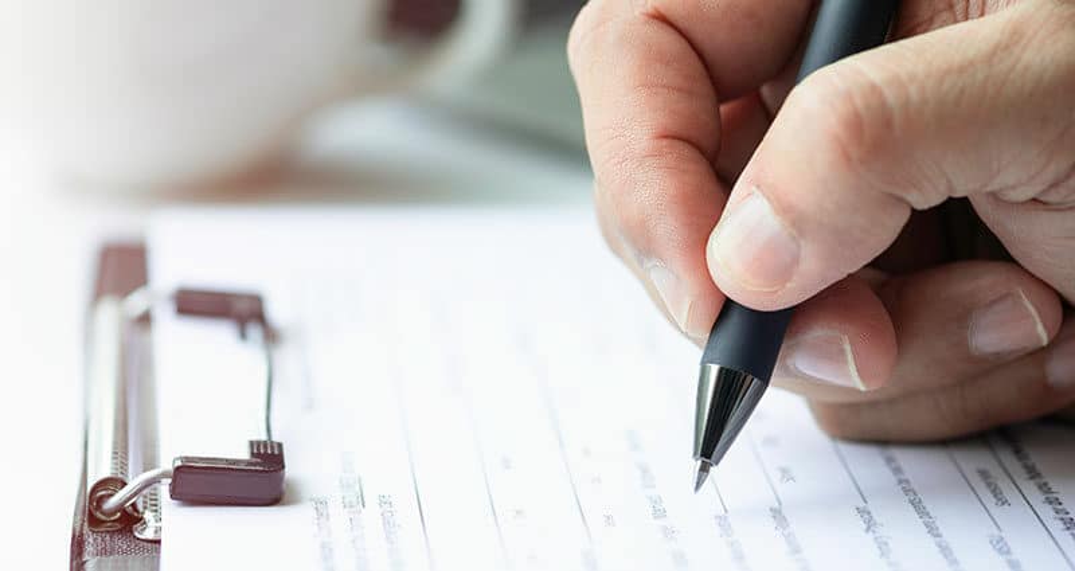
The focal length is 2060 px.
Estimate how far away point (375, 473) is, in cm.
26.7
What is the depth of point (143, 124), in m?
0.373
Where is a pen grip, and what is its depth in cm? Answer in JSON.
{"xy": [746, 339], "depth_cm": 25.6}
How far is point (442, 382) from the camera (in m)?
0.297
